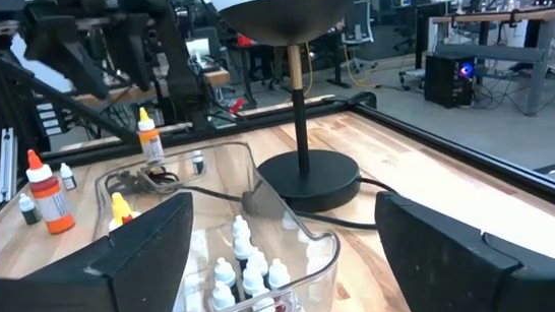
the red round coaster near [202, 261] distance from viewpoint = not in the image
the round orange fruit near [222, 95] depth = not in the image
